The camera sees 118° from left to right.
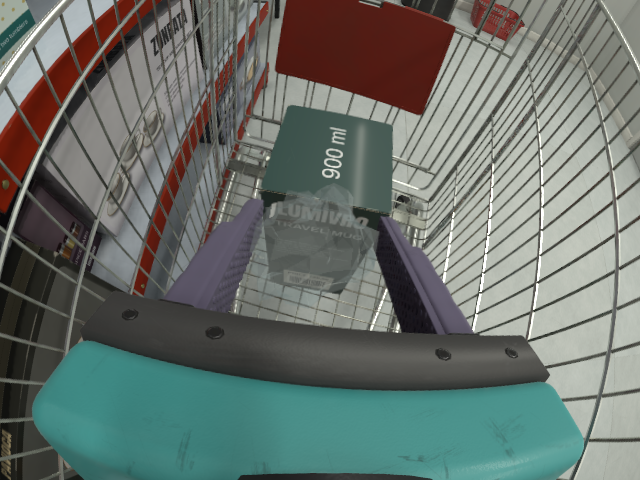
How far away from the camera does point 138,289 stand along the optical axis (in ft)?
1.615

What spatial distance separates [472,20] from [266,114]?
2.089 m

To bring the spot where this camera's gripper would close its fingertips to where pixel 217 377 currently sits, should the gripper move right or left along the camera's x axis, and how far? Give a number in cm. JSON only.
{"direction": "left", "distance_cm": 2.1}

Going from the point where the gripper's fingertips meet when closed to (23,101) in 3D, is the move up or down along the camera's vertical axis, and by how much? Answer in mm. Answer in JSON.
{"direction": "up", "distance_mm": 123}

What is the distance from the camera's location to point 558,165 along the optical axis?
53.07 inches

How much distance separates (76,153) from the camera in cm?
35.1

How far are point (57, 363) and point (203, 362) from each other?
0.416 metres

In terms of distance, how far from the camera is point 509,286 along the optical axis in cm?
103.2

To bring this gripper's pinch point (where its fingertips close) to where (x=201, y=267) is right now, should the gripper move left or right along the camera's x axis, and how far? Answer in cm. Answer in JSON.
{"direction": "left", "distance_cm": 4.6}

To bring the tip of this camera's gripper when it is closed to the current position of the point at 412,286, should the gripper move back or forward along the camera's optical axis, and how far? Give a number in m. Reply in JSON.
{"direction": "back", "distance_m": 0.078}

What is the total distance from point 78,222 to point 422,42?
63.9 centimetres

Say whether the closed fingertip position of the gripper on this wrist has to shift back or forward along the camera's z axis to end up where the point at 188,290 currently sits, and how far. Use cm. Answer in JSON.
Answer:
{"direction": "back", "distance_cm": 10.9}

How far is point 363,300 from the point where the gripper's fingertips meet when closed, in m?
0.794

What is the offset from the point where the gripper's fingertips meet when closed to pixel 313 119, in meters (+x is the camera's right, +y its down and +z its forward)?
(-0.007, -0.114, 0.096)

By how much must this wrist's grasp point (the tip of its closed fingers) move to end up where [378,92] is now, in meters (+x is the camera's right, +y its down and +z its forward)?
(0.096, -0.230, 0.253)

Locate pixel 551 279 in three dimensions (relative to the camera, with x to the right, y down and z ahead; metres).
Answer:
(0.993, 0.170, 1.064)

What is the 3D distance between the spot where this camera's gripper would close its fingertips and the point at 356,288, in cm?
79.5

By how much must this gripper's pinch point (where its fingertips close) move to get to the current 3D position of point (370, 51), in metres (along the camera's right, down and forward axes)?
(0.079, -0.283, 0.208)

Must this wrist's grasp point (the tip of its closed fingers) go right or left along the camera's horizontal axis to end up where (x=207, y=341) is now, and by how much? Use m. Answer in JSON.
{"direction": "left", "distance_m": 0.026}

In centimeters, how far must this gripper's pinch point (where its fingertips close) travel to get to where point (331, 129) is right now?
13.8
